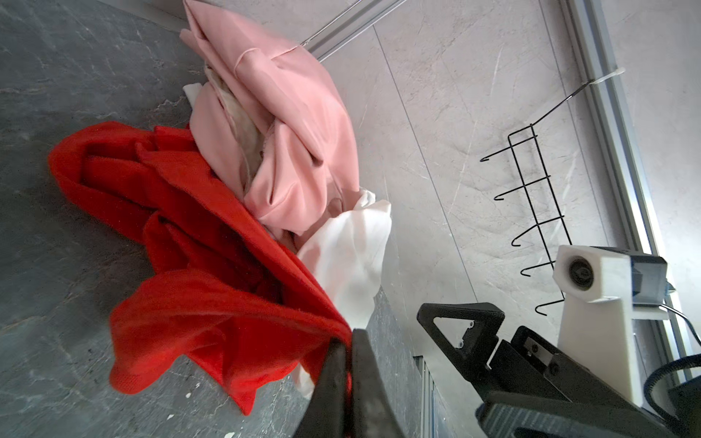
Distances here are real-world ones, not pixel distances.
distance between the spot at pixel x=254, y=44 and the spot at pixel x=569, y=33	49.6 centimeters.
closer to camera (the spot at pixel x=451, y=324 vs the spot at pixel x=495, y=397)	The spot at pixel x=495, y=397.
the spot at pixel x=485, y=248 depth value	52.8 centimeters.
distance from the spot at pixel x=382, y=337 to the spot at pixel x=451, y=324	28.2 centimeters.
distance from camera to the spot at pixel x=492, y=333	21.8 centimeters.
